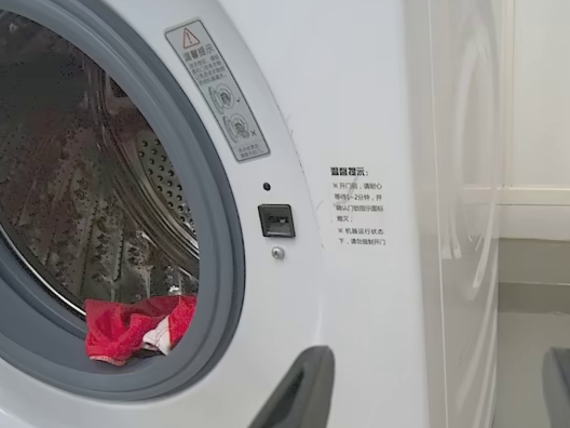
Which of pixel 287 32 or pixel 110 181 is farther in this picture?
pixel 110 181

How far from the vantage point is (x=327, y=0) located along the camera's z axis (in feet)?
0.947

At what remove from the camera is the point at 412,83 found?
28.8cm

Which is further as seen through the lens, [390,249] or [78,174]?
[78,174]

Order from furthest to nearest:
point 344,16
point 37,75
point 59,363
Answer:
1. point 37,75
2. point 59,363
3. point 344,16

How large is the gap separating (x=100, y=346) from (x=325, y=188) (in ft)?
1.029

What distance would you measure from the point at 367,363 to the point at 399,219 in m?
0.106

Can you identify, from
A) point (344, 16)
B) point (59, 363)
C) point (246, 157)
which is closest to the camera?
point (344, 16)

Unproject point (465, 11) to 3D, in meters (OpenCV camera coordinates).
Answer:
(0.134, -0.152, 0.406)

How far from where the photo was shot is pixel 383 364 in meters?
0.340

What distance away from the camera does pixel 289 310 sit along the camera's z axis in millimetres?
382

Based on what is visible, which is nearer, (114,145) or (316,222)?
(316,222)

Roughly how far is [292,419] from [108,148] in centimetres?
85.1

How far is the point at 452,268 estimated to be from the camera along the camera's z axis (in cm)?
38.6

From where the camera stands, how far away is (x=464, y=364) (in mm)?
464

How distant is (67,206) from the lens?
0.813 metres

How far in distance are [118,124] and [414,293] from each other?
2.194 ft

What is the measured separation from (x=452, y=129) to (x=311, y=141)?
0.381ft

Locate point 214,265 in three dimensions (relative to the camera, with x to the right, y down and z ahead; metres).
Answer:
(-0.049, 0.037, 0.394)

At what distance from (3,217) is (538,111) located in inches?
41.50

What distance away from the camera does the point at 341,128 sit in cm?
30.5

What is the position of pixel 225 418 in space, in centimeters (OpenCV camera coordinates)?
(-5.3, 17.3, 45.1)

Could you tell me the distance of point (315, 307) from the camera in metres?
0.370
